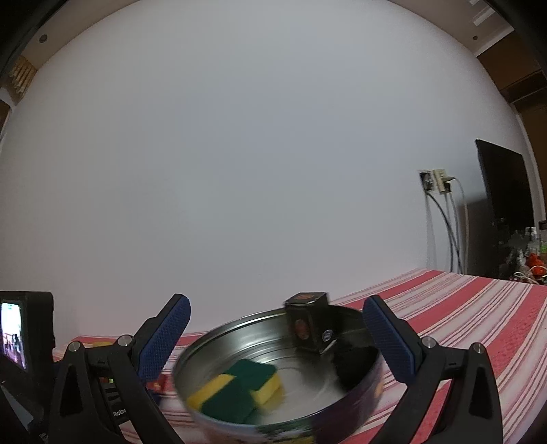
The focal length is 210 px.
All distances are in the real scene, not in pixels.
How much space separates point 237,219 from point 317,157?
26.3 cm

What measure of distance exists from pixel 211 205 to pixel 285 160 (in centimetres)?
21.5

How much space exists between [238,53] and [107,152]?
510mm

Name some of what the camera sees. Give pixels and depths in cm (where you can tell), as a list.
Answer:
- dark monitor (506, 184)
- dark box (309, 325): 28.0 cm
- round metal tin (218, 330): 31.4 cm

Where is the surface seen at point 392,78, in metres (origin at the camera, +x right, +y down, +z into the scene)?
(0.481, -0.622, 0.571)

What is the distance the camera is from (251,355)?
30.5 centimetres

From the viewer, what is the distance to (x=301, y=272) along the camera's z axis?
51.0cm

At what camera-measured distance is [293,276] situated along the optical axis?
0.51 metres

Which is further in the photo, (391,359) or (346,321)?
(346,321)

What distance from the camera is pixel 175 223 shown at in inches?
18.66

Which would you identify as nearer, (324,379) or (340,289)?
(324,379)

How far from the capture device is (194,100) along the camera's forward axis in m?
0.48

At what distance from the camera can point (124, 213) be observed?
456mm

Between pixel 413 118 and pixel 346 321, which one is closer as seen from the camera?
pixel 346 321

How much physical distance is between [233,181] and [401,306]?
47.3 centimetres

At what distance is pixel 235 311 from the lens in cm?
49.0

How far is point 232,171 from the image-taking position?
0.49 metres

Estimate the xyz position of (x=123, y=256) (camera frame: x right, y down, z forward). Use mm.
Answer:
(-398, 64, 457)
